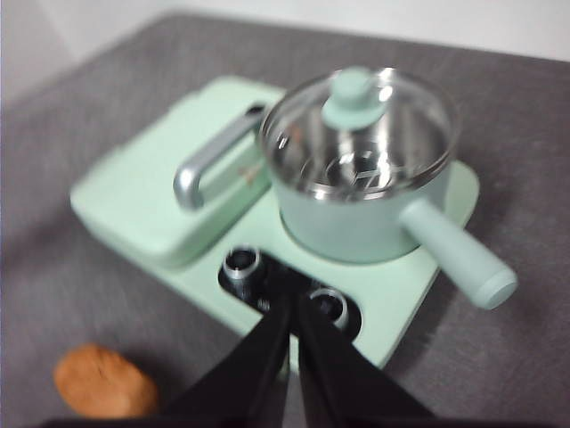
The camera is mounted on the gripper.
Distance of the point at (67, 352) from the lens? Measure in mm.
About 395 millimetres.
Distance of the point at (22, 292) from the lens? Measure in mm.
About 455 millimetres.
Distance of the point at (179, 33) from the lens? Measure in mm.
About 872 millimetres.
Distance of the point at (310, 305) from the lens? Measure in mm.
About 113 millimetres.
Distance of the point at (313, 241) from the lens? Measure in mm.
About 342 millimetres.
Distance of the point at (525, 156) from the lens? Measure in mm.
About 472 millimetres.
